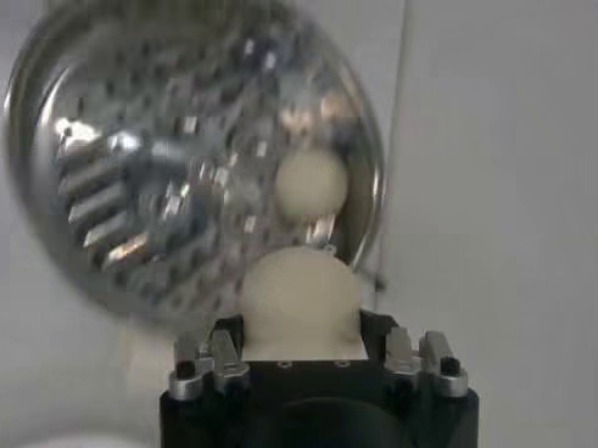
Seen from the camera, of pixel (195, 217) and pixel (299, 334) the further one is pixel (195, 217).
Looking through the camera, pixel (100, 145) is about 13.1 in away.
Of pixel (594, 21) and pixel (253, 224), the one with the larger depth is pixel (594, 21).
